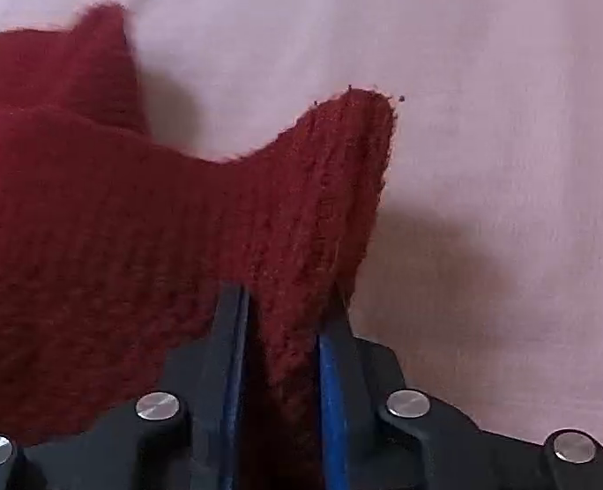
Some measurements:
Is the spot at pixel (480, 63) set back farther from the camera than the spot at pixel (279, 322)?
yes
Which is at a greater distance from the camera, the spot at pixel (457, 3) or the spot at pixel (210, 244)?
spot at pixel (457, 3)
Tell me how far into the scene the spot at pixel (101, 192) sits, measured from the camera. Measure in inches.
4.5
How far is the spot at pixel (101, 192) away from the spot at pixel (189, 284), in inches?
1.2
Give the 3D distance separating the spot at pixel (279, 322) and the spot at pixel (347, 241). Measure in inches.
0.8
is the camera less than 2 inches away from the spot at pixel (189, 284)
no
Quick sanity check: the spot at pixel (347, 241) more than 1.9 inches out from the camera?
yes
